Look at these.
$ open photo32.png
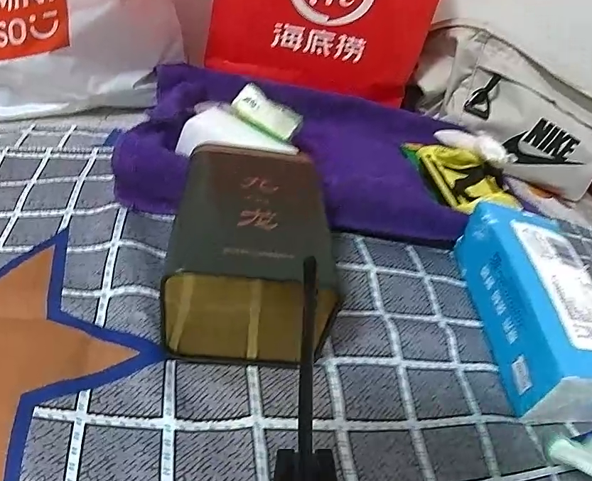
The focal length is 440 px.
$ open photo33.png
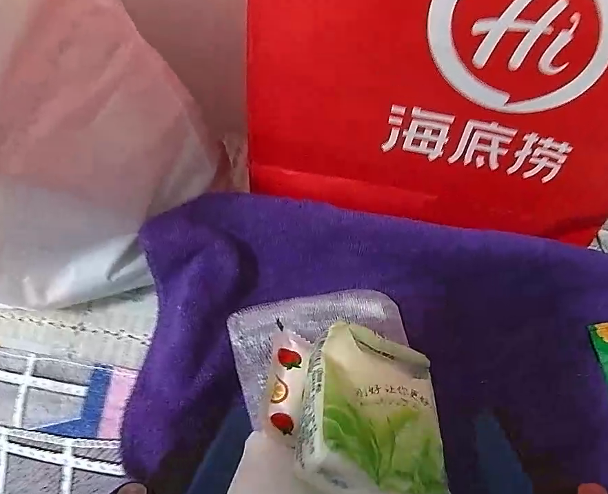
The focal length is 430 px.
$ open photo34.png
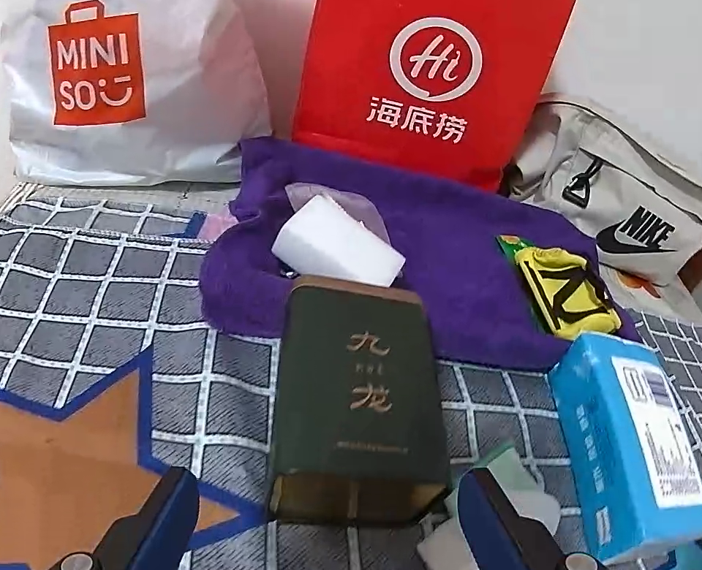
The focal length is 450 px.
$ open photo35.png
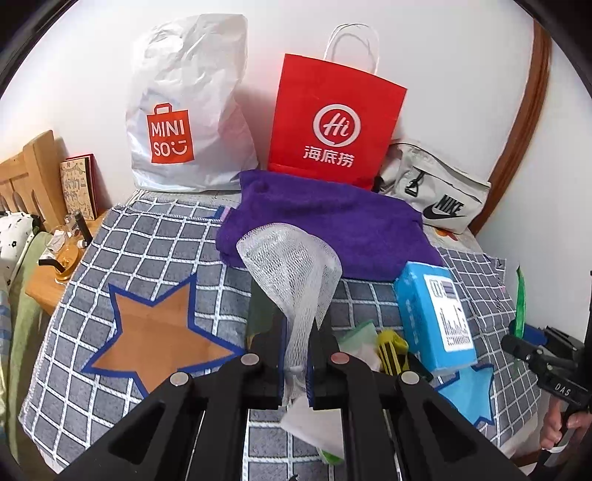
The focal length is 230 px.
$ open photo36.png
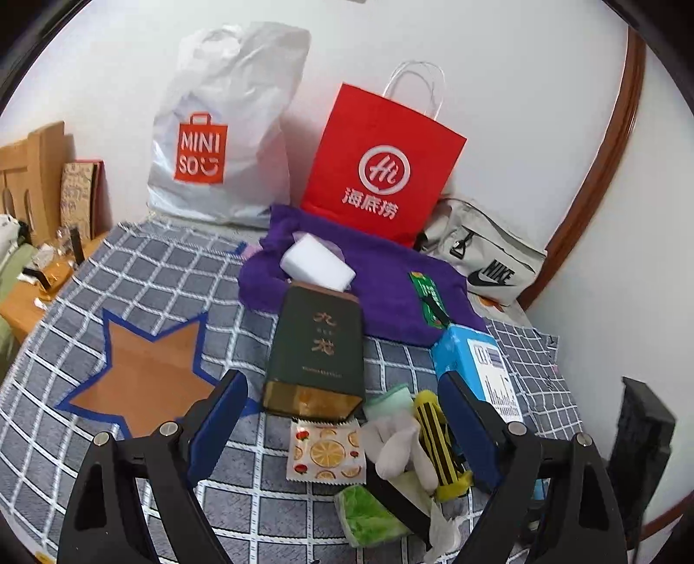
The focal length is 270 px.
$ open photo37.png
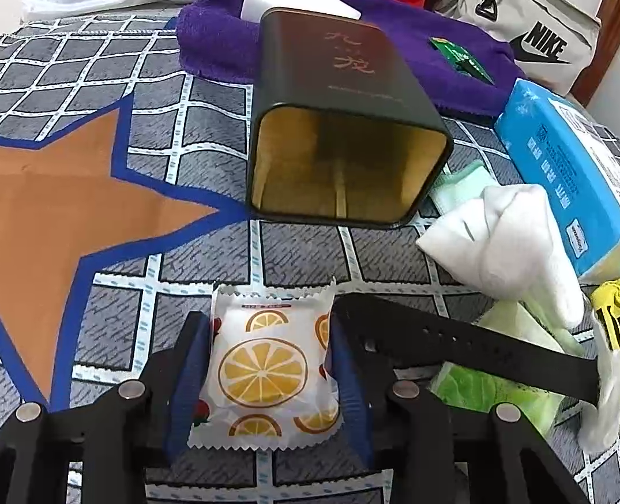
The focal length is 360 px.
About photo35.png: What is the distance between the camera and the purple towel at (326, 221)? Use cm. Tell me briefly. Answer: Close to 40.4 cm.
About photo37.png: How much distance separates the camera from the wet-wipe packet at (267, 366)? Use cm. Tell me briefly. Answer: I'd say 11.0 cm.
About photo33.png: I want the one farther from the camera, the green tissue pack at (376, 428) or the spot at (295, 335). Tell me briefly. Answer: The spot at (295, 335), it's more distant.
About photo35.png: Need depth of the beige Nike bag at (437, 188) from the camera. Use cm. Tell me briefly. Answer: It's roughly 42.5 cm from the lens.
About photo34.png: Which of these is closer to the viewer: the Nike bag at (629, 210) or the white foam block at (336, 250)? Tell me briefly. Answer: I'd say the white foam block.
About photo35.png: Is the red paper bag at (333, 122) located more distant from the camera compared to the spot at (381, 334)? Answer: Yes
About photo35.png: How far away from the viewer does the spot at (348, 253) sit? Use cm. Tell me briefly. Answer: Approximately 35.5 cm.
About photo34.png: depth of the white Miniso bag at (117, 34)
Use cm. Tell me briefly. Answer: I'd estimate 25.5 cm.
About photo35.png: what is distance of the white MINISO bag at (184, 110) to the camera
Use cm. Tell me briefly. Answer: Somewhere near 25.1 cm.
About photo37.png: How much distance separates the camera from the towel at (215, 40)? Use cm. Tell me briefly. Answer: The camera is 19.3 cm from the towel at (215, 40).
